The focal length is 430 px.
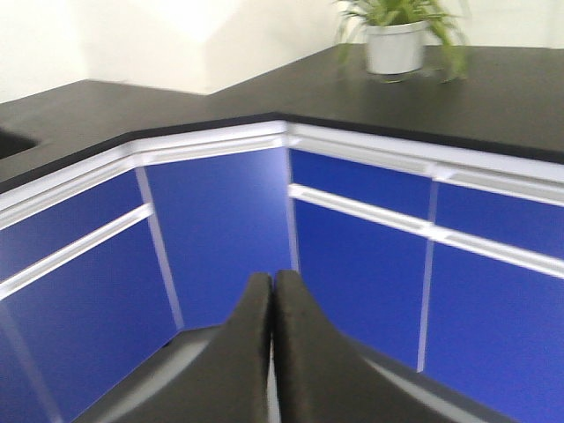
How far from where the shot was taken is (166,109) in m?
1.17

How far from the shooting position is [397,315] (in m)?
1.12

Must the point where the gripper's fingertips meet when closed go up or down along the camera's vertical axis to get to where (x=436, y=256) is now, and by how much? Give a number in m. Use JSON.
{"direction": "down", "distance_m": 0.109}

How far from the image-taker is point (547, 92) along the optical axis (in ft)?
3.06

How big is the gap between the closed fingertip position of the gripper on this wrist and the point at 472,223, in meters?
0.85

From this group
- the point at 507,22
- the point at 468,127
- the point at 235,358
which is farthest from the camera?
the point at 507,22

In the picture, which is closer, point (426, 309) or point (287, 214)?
point (426, 309)

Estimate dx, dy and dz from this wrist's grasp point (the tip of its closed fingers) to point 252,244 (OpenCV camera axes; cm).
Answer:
(-5.7, 12.0, 113.5)

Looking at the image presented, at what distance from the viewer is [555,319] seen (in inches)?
33.04

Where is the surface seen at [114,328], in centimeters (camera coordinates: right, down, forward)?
(-42.6, 36.5, 117.6)

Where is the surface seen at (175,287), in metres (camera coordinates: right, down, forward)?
(-0.289, 0.286, 1.306)

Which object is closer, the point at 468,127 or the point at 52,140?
the point at 468,127

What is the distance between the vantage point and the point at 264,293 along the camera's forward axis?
10.1 centimetres

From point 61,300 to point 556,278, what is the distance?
3.472 ft

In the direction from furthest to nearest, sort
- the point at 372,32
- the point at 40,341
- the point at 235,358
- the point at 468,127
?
the point at 372,32
the point at 40,341
the point at 468,127
the point at 235,358

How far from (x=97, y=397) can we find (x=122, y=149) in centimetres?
68.1

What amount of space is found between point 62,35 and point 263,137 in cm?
94.2

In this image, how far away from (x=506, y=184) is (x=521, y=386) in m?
0.49

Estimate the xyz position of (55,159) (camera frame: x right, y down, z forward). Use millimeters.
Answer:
(-463, -70, 932)

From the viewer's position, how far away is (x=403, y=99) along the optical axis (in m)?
1.01

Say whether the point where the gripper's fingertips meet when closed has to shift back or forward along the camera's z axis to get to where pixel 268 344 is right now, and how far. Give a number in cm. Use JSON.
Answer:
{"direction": "back", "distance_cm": 3.3}

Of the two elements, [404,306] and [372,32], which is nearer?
[404,306]

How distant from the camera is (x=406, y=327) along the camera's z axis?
3.653ft

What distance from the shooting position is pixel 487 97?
94.8 cm

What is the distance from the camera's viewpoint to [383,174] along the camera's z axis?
964mm

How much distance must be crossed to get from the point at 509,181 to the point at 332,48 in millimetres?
985

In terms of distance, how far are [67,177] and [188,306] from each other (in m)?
0.57
